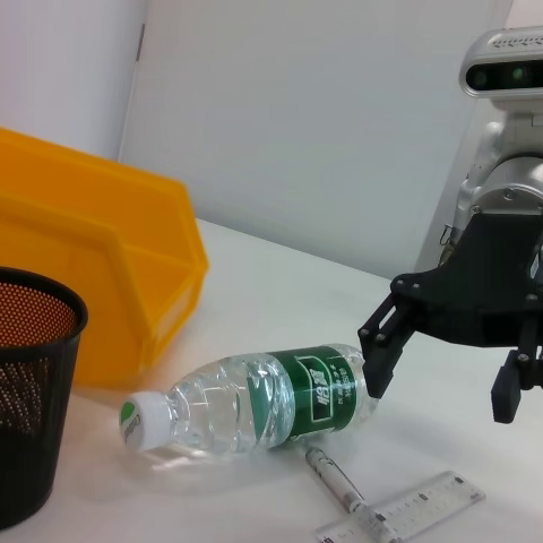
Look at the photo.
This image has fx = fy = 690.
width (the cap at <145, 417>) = 3.0 cm
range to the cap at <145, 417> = 37.6 cm
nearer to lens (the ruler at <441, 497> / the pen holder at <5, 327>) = the pen holder
